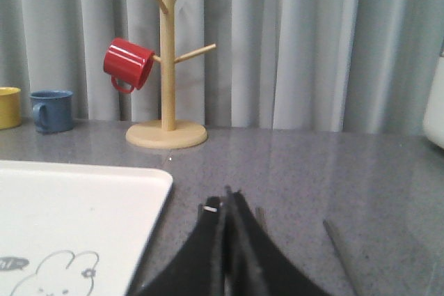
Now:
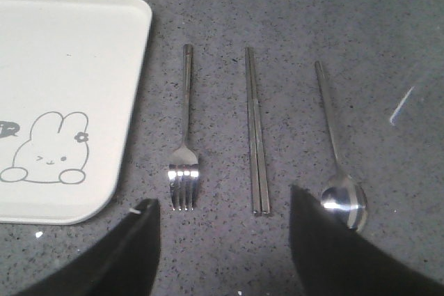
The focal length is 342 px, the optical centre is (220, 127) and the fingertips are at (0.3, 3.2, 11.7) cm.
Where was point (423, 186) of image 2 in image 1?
out of view
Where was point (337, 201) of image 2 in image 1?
out of view
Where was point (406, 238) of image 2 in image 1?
out of view
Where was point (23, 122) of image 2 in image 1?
[33, 258]
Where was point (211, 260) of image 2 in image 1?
out of view
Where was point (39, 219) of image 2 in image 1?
out of view
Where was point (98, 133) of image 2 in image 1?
[106, 270]
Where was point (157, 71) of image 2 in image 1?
[172, 223]
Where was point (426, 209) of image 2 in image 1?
out of view
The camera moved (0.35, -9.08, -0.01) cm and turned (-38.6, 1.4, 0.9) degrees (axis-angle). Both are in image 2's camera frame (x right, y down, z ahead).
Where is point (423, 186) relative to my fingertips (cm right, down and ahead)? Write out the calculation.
In image 1: out of view, so can't triangulate
Estimated depth ≈ 28.8 cm
Right of the camera ≈ 16.9 cm
Down from the camera ≈ 4.9 cm
Offset = (right, down, depth) − fingertips = (16.9, 4.9, 28.8) − (0.3, 3.2, 11.7) = (16.6, 1.7, 17.1) cm
If I closed now, would that point be between the fingertips? no
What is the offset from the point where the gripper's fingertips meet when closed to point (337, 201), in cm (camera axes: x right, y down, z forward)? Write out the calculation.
In image 1: out of view, so can't triangulate
Estimated depth ≈ 27.5 cm
Right of the camera = (x − centre x) × depth ÷ focal length = (337 − 220) × 27.5 ÷ 342 = 9.4 cm
Down from the camera = (y − centre y) × depth ÷ focal length = (201 − 127) × 27.5 ÷ 342 = 6.0 cm
Offset = (right, down, depth) − fingertips = (9.4, 6.0, 27.5) − (0.3, 3.2, 11.7) = (9.1, 2.8, 15.8) cm
If I closed now, would that point be between the fingertips? no
